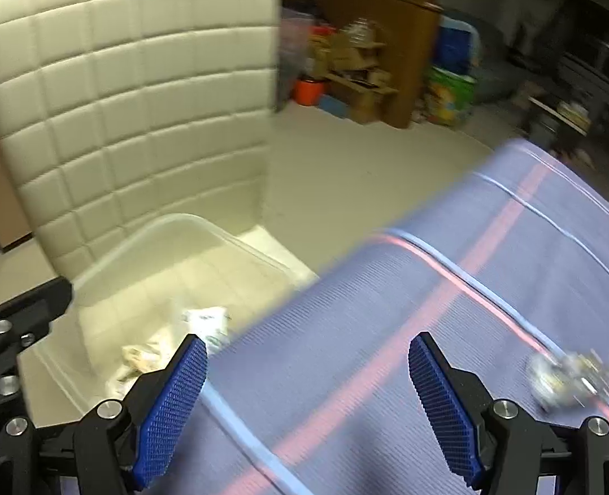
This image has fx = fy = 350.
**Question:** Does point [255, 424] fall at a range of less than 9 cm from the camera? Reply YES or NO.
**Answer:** NO

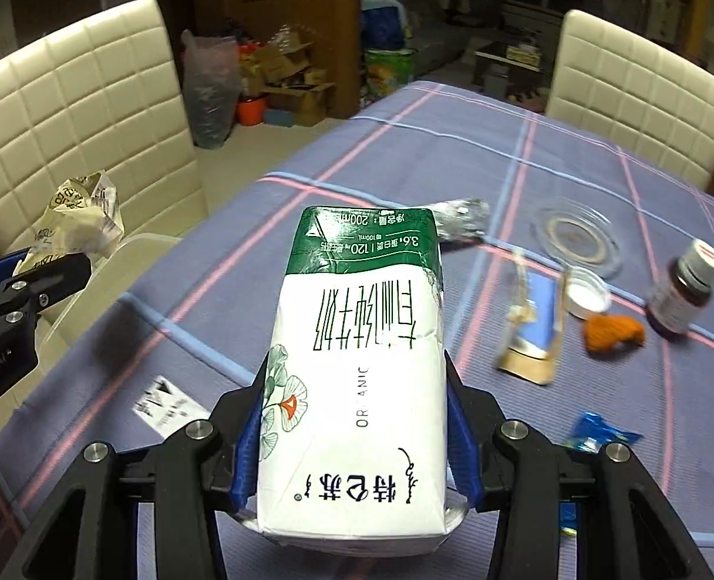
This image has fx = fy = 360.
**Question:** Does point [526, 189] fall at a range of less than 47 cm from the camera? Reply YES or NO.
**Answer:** YES

